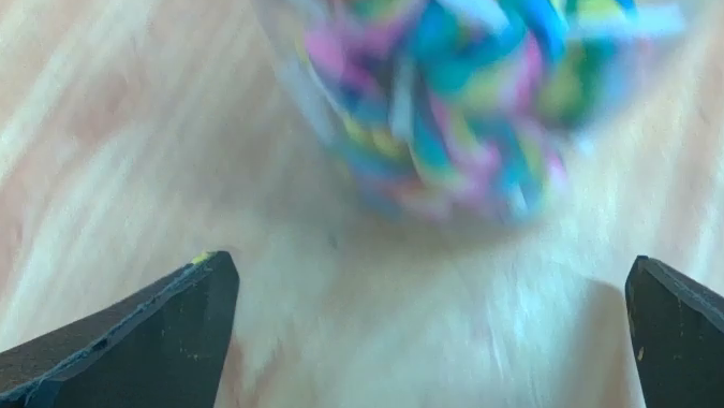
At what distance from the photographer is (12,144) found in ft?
0.56

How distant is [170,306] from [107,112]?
0.07 meters

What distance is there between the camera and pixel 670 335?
0.12m

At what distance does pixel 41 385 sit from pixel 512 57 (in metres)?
0.08

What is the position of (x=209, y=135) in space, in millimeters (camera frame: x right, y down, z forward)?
(-36, -16, 170)

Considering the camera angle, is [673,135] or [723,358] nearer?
[723,358]

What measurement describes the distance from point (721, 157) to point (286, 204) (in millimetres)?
106

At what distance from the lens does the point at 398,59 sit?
10.8cm

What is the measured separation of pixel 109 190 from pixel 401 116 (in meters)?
0.08

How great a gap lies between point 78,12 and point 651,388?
16.0cm

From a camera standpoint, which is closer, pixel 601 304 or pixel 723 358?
pixel 723 358

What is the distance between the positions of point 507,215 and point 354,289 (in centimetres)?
3.9

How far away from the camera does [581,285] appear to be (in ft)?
0.51

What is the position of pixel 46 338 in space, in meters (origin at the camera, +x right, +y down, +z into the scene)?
(-0.044, 0.019, 0.103)

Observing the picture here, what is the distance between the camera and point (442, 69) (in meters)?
0.11

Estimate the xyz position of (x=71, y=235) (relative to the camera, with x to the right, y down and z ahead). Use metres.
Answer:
(-0.065, 0.007, 0.164)

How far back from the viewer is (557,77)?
109mm

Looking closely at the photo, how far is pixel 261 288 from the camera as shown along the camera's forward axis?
0.16 metres

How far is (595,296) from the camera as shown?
0.15m

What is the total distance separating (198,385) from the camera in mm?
131

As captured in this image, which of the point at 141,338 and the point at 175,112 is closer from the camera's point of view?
the point at 141,338
